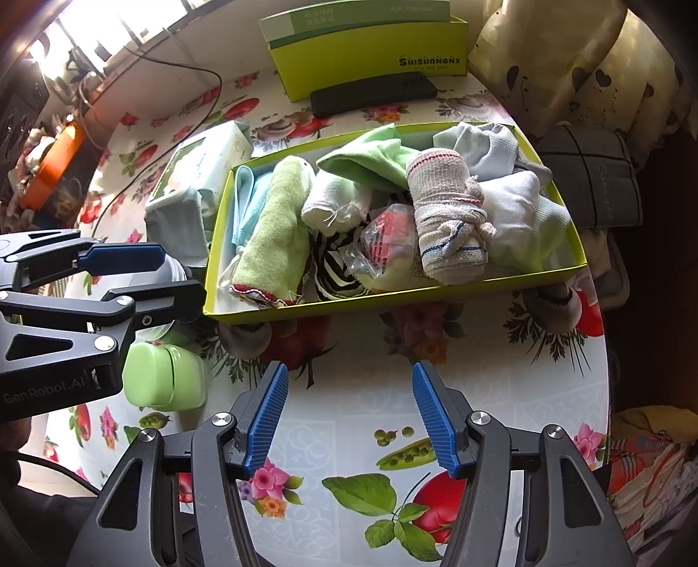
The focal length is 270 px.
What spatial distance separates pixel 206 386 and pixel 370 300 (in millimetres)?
155

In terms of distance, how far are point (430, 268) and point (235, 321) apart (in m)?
0.141

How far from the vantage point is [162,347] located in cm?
16.3

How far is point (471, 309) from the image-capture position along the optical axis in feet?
0.574

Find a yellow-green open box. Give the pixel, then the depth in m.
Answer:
(393, 301), 0.164 m

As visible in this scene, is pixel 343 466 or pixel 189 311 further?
pixel 343 466

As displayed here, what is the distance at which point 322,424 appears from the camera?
0.558 ft

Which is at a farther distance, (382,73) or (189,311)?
(382,73)

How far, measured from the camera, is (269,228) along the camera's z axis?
0.158 m

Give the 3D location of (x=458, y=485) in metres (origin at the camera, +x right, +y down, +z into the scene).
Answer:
(0.074, 0.128, 0.137)

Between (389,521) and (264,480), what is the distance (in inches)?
3.84

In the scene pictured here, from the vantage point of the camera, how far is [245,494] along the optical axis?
0.160 m

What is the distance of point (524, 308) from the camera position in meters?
0.166

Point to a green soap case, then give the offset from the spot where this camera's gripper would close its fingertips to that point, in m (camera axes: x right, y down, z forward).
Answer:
[166,377], offset (-0.129, 0.021, 0.021)

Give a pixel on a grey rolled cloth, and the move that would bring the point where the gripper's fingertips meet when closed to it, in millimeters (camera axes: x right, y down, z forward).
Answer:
(445,218), offset (49, -77, 0)

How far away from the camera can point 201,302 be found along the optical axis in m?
0.121

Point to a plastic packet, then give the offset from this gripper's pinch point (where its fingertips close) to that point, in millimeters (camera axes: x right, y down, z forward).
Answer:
(388, 240), offset (23, -71, 31)

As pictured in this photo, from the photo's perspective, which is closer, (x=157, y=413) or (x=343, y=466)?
(x=343, y=466)

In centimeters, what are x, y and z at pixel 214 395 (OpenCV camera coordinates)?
(-11.2, 8.3, 19.2)

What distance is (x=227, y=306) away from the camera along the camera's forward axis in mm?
199

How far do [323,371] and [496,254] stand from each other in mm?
138

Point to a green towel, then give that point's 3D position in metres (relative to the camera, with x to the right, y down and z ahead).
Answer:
[275,231], at (-0.045, -0.040, 0.159)
